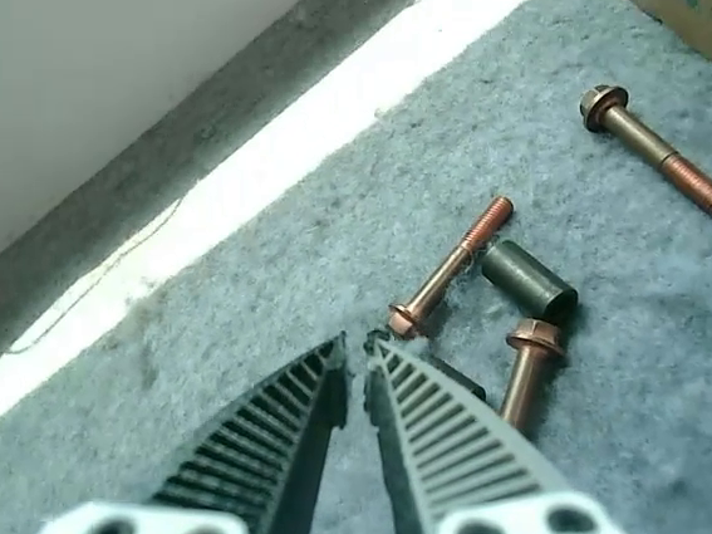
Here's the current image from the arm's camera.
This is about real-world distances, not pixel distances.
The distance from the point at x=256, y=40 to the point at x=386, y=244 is 25.2 centimeters.
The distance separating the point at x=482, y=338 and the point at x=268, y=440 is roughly 14.0 centimeters.
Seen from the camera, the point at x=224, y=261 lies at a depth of 32.0 centimeters.
